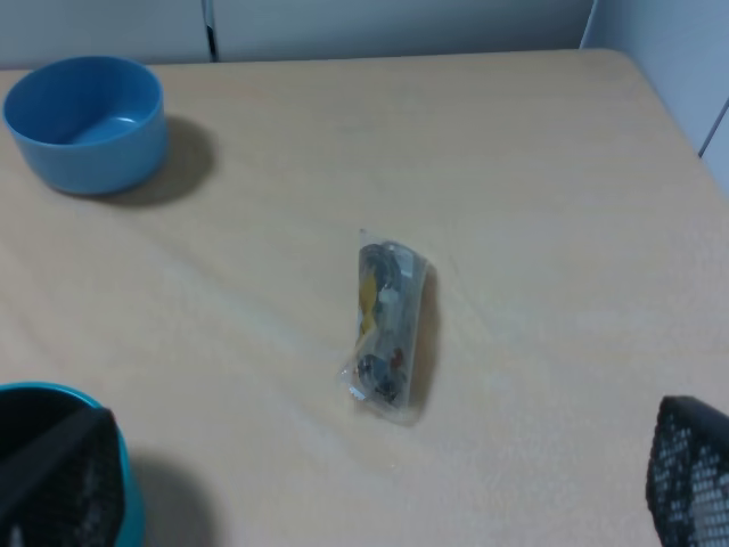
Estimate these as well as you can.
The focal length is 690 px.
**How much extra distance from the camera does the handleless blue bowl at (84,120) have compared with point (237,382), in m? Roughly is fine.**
0.14

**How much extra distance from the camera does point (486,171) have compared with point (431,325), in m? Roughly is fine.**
0.11

